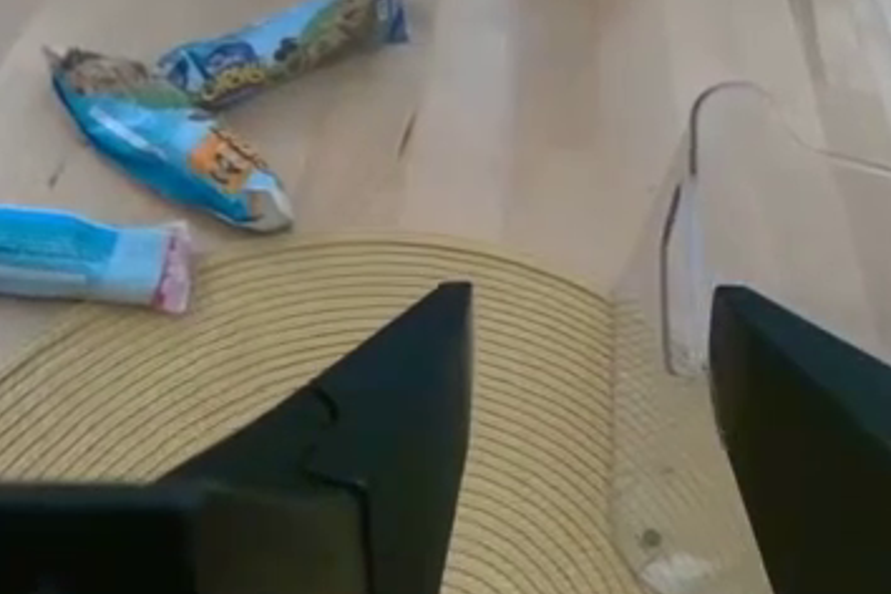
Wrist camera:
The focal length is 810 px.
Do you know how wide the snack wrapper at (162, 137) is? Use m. 0.036 m
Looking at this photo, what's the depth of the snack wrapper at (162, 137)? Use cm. 33.2 cm
